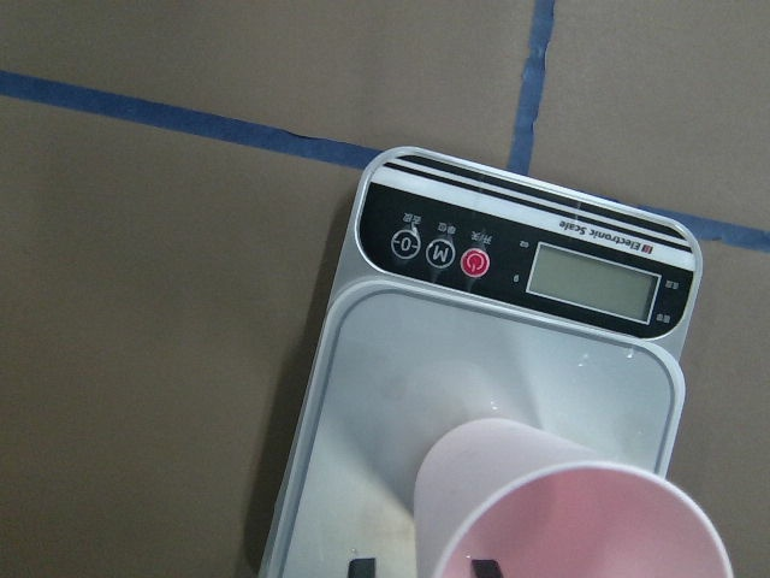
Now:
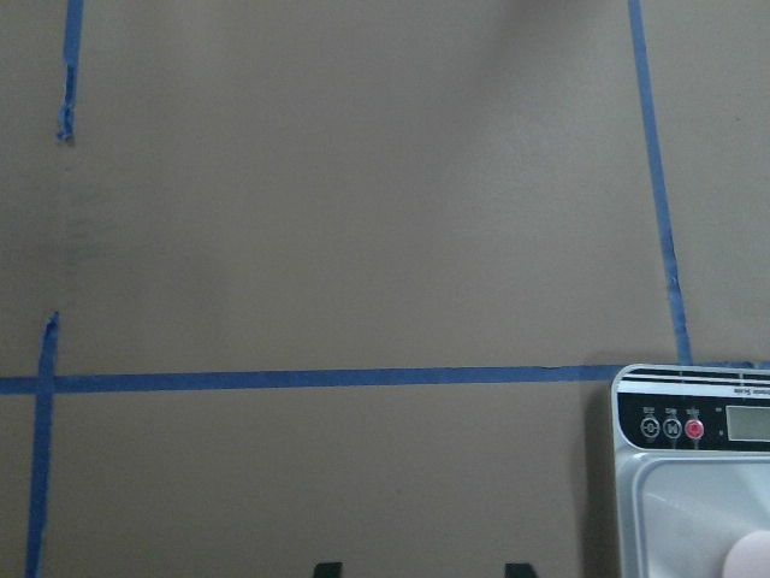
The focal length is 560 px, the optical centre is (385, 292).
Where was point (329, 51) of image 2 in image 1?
out of view
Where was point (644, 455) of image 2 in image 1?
[377, 278]
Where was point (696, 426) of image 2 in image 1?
[478, 259]
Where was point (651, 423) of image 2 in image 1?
[409, 238]
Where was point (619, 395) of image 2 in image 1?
[371, 186]
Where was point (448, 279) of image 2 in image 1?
out of view
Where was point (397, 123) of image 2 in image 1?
out of view
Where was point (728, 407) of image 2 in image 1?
[541, 245]
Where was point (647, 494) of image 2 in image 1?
[350, 328]
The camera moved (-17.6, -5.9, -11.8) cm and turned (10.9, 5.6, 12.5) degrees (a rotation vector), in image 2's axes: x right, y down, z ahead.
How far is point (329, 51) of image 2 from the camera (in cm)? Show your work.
Match in image 1: out of view, so can't triangulate
Depth ≈ 38.5 cm
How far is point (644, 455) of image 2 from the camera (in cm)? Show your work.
Match in image 1: (377, 278)
Lens distortion: small
With the camera's turn undone = (377, 278) rotated by (-10.9, -5.6, -12.5) degrees = (331, 393)
Shift in x = 331 - 644 = -313 px
Pixels from centre = 331 - 385 = -54 px
Depth = (focal length * move right - pixels from centre * move ahead) / shift = (560 * (-17.6) - (-54) * (-11.8)) / (-313) = (-9856 - 637.2) / (-313) = -10493.2 / (-313) = 33.5 cm
